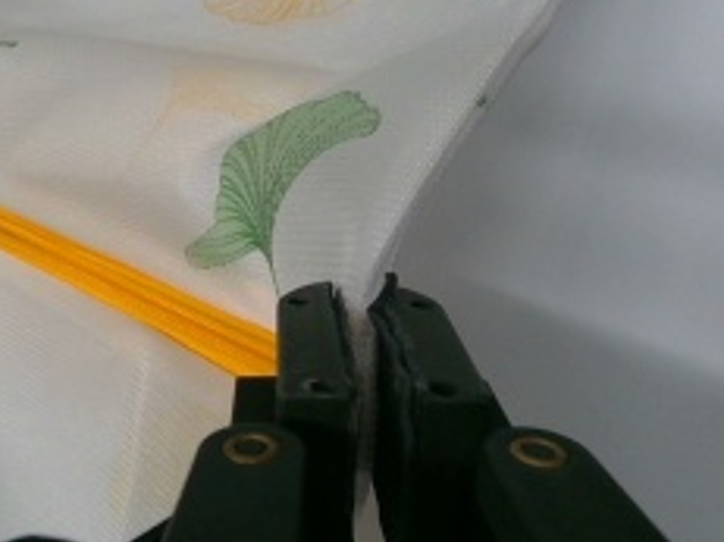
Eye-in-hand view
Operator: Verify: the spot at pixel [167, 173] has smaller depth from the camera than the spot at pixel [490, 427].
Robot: no
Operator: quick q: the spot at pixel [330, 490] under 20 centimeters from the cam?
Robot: yes
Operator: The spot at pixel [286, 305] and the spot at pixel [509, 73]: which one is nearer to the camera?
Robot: the spot at pixel [286, 305]
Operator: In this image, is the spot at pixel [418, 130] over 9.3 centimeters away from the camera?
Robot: yes
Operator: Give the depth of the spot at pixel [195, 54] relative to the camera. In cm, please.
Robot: 18.5 centimeters
